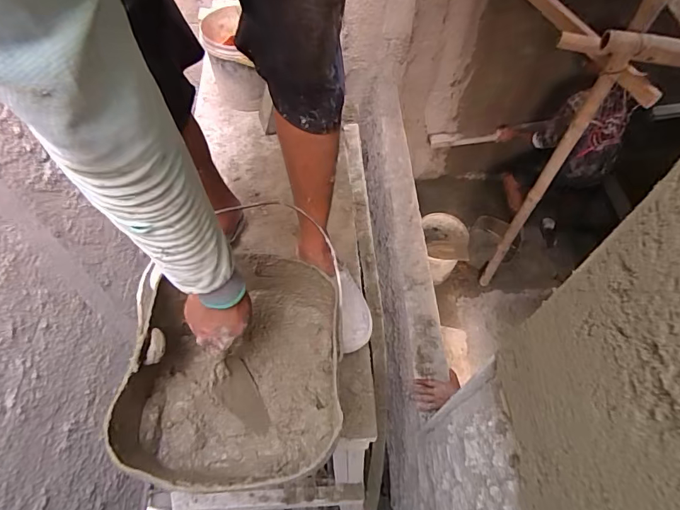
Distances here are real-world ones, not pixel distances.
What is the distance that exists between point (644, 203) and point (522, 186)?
2.30 meters

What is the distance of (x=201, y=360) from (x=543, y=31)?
196.5cm

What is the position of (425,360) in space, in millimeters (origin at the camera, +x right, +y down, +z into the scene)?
(293, 362, 1443)

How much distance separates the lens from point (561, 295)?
1.591 feet

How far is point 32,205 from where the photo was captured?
3.729 feet

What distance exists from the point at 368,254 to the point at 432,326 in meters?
0.49

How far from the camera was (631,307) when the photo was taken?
0.38m

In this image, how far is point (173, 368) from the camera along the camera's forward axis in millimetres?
723

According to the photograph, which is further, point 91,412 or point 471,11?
point 471,11

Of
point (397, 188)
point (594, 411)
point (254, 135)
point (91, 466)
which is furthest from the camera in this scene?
point (397, 188)

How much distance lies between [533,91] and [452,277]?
108.7 cm

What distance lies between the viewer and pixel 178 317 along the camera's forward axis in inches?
29.89

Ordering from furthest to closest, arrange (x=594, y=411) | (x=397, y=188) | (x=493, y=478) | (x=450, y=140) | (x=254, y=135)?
(x=450, y=140)
(x=397, y=188)
(x=254, y=135)
(x=493, y=478)
(x=594, y=411)

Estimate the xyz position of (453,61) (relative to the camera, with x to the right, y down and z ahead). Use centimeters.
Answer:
(55.5, -94.6, 207.7)

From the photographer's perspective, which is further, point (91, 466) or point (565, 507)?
point (91, 466)

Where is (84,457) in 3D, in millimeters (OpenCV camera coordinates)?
(-808, 641, 1329)

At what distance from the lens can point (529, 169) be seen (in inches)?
95.09

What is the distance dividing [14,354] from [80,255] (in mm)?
381

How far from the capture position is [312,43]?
0.55 metres

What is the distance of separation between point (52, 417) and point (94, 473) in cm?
31.9

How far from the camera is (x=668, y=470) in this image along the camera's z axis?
341 millimetres

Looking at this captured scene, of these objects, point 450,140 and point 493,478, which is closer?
point 493,478

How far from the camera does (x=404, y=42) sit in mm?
2001
